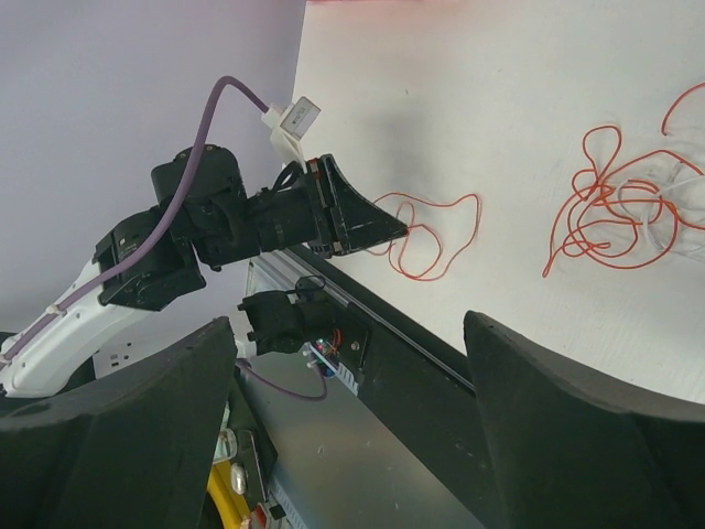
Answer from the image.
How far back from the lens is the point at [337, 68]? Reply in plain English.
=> The distance from the camera to the point at [337, 68] is 0.652 m.
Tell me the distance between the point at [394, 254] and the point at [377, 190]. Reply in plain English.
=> Taking depth into account, the point at [394, 254] and the point at [377, 190] are 0.094 m apart.
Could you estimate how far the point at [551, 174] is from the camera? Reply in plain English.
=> The point at [551, 174] is at a depth of 0.401 m.
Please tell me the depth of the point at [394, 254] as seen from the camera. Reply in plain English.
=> The distance between the lens and the point at [394, 254] is 0.574 m.
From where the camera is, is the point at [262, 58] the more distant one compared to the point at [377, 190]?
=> yes
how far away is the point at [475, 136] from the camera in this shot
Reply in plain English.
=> From the viewpoint of this photo, the point at [475, 136] is 0.465 m away.
